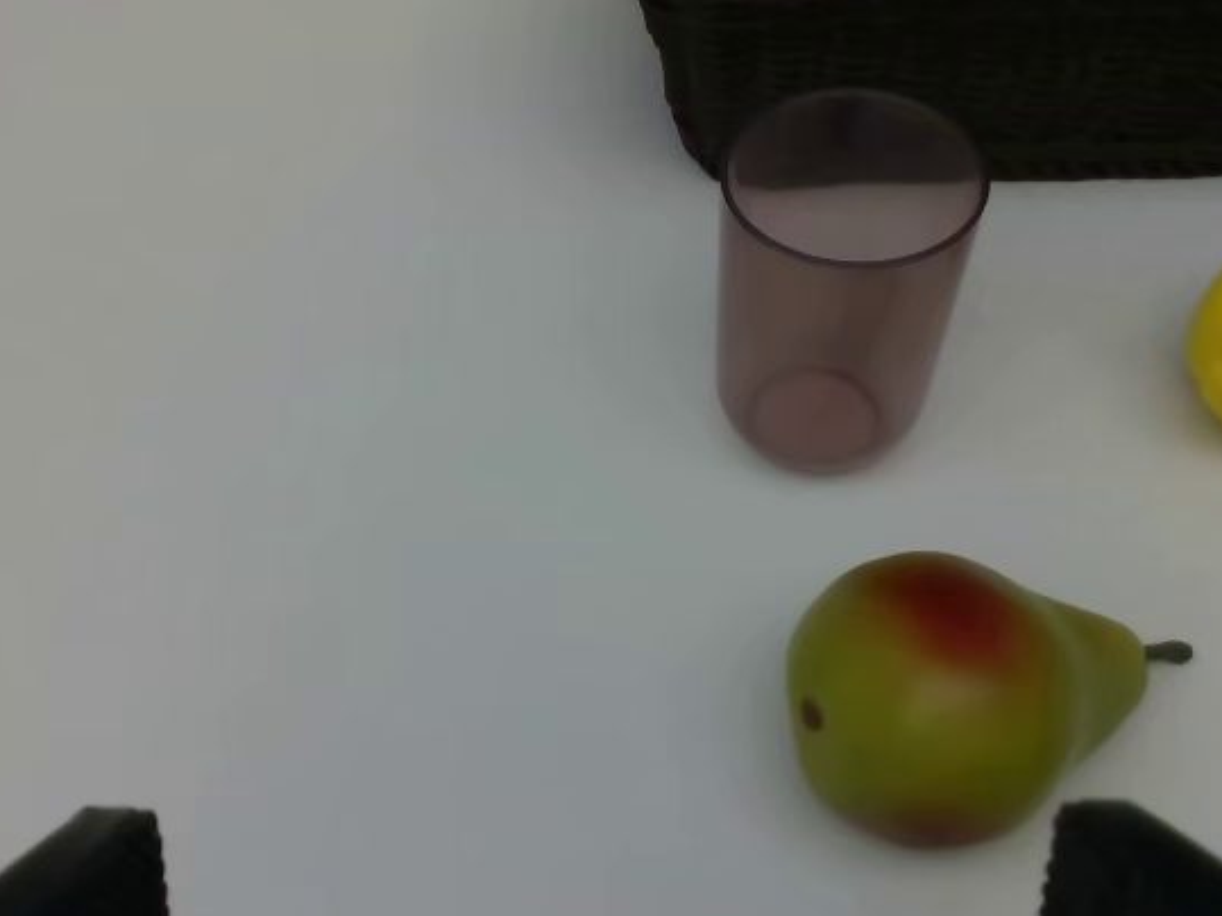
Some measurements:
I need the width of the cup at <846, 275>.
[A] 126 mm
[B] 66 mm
[B] 66 mm
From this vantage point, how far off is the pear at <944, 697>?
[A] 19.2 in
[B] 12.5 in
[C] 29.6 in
[B] 12.5 in
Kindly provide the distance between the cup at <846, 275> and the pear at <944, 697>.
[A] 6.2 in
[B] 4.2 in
[B] 4.2 in
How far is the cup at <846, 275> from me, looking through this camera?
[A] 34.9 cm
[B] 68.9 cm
[A] 34.9 cm
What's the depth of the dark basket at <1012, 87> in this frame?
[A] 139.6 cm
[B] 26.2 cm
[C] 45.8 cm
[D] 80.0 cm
[C] 45.8 cm
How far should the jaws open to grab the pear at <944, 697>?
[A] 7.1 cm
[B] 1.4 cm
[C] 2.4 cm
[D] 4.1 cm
[A] 7.1 cm
